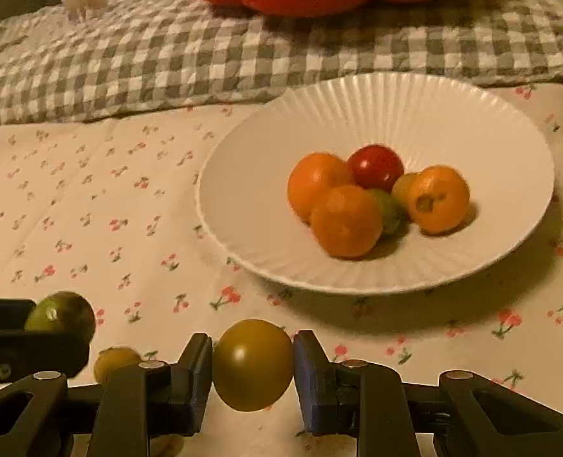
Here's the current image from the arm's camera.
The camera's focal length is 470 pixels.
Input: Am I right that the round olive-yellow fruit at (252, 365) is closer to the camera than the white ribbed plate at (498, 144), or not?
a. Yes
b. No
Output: a
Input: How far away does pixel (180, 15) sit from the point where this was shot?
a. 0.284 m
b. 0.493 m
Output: b
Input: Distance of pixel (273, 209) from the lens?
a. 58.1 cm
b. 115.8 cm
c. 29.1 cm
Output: c
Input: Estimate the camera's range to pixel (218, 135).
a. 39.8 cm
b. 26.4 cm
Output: a
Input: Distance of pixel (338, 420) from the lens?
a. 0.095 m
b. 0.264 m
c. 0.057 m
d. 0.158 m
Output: a
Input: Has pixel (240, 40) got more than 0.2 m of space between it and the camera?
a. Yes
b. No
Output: a
